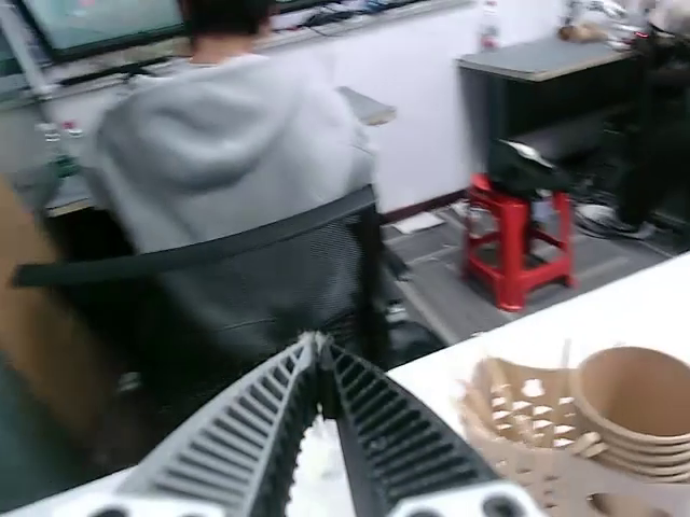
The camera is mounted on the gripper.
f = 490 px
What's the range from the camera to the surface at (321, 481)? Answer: It's about 457 millimeters away.
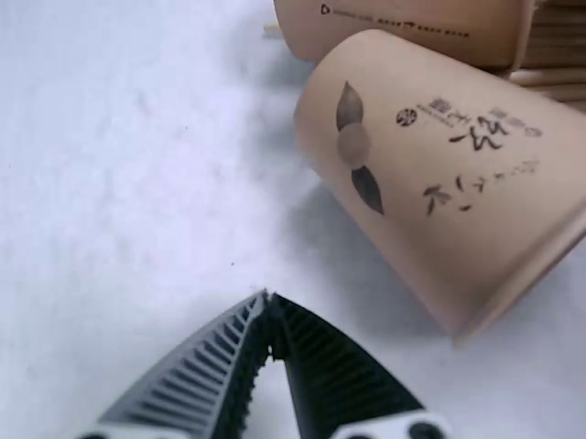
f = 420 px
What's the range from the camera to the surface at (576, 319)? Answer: It's about 130 millimeters away.
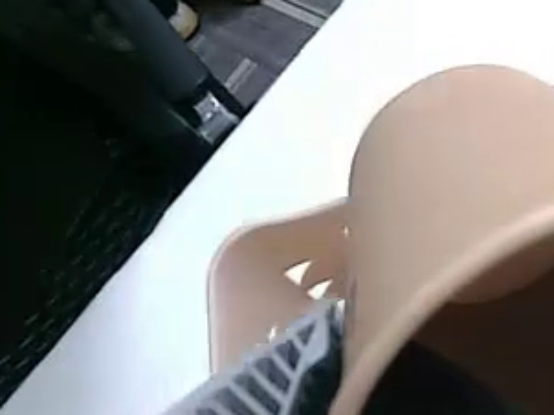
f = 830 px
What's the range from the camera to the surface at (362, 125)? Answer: It's about 403 millimeters away.
